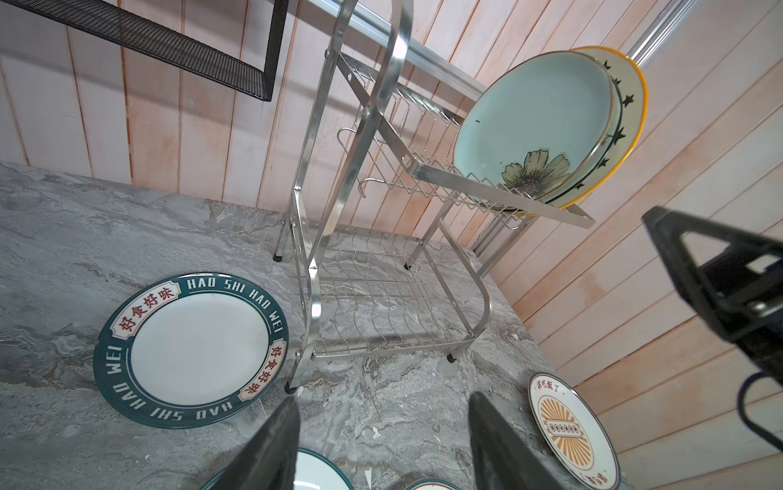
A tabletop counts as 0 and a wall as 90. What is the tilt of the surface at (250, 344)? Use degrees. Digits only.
10

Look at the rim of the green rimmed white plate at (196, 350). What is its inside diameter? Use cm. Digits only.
18

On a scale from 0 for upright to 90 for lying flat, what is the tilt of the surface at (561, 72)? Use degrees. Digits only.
4

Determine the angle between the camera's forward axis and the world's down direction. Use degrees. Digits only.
57

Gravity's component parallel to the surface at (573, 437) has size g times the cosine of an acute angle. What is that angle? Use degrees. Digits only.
87

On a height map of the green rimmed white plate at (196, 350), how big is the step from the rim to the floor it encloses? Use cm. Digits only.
2

